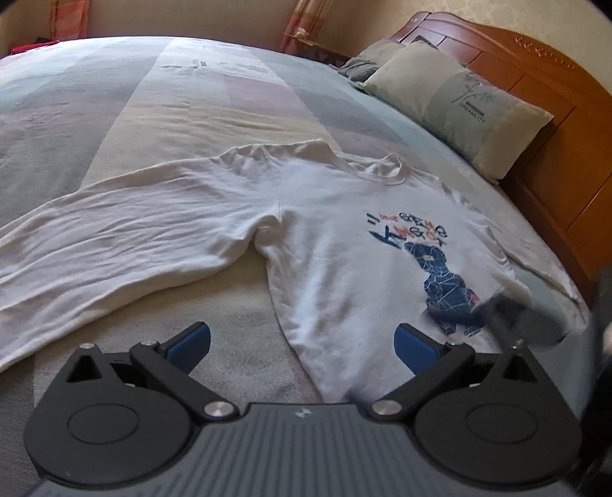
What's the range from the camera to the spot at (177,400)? 6.7 cm
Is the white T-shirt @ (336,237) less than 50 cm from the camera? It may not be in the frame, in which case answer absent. yes
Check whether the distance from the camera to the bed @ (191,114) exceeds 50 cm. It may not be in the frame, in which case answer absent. no
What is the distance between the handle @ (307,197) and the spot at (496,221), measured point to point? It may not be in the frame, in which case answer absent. absent
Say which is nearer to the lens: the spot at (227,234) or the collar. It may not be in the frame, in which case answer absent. the spot at (227,234)
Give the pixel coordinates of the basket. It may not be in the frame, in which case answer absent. absent
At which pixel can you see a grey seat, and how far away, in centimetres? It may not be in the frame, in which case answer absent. absent
